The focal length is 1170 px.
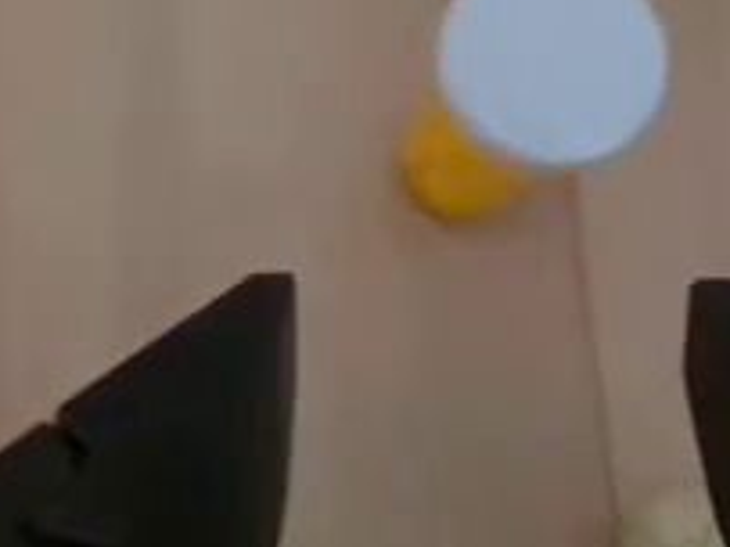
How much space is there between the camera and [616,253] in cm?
19.9

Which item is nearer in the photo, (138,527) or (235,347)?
(138,527)

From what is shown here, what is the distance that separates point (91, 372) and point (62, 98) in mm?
45

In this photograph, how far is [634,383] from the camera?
0.198 m

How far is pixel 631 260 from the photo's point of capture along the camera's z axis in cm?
19.9

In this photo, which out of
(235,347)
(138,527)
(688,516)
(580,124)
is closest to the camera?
(138,527)

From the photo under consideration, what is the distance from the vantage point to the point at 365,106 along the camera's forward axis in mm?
197

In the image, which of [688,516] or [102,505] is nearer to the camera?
[102,505]

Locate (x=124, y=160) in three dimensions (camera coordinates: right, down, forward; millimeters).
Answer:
(-39, -19, 192)

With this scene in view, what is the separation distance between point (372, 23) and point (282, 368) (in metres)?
0.110

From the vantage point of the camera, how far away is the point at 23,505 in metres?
0.067

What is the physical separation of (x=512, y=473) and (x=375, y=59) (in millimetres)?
72

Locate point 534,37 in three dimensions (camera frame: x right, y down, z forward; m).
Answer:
(0.020, -0.028, 0.138)

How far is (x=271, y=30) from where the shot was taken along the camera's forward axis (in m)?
0.196

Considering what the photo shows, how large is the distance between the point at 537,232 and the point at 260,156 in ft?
0.159

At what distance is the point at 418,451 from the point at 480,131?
0.073m

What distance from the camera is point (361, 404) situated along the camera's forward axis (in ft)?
0.631

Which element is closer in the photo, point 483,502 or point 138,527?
point 138,527

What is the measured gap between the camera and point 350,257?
194mm

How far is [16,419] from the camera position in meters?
0.187

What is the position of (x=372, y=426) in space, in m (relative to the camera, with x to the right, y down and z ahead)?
(0.001, 0.024, 0.192)

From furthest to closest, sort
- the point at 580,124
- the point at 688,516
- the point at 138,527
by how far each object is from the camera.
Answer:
the point at 688,516, the point at 580,124, the point at 138,527
